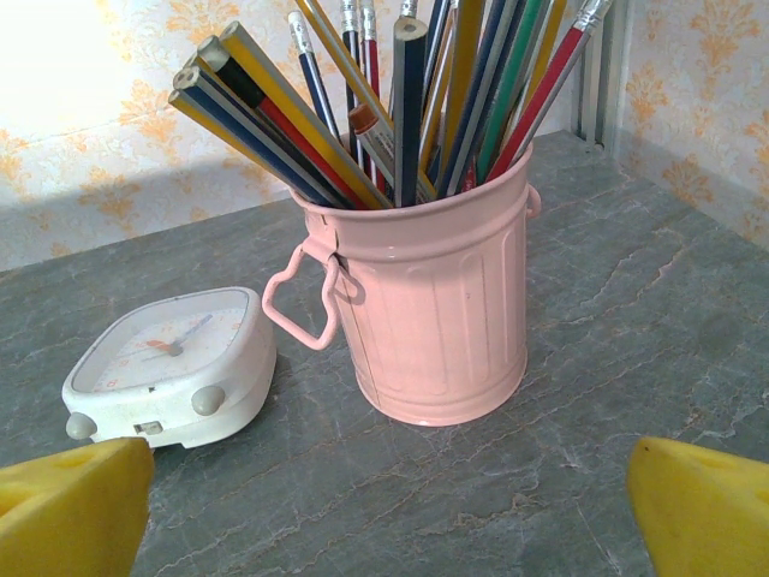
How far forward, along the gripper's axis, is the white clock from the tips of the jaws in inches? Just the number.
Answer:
4.4
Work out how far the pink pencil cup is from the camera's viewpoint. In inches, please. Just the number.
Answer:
6.6
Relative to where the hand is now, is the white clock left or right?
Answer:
left
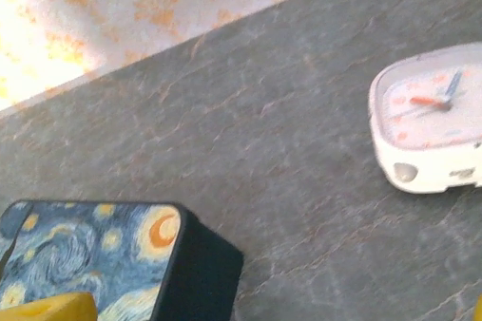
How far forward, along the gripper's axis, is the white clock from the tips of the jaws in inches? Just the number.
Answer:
5.7
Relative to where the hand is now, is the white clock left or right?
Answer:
right
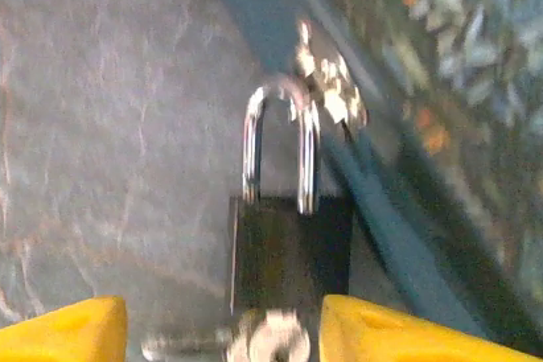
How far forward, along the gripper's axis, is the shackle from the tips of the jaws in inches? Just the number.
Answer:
1.2
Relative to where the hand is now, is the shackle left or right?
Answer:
right
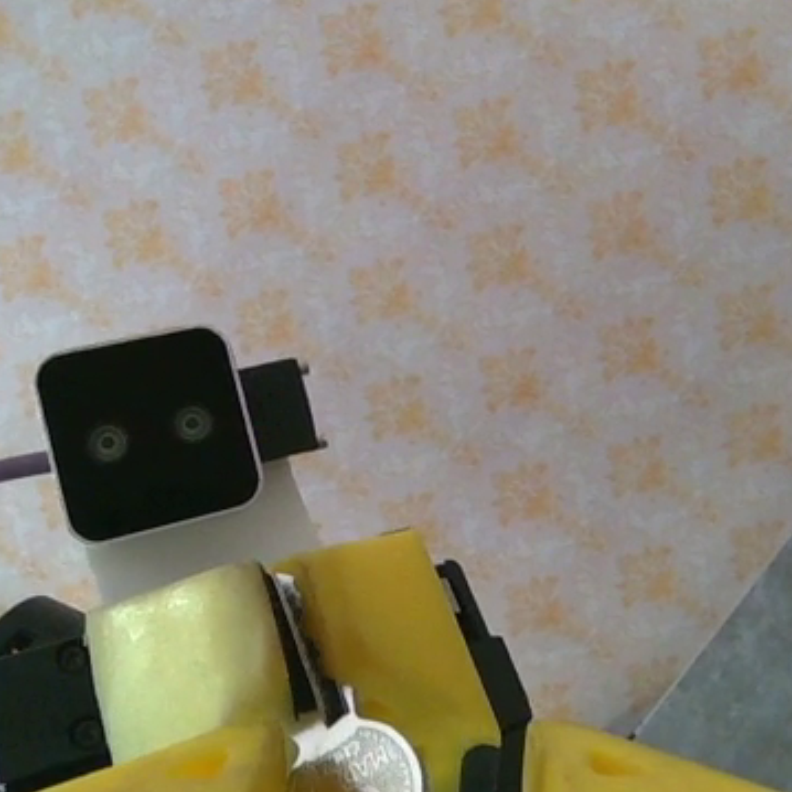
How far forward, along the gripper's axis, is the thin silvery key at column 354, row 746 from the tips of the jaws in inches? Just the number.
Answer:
0.2
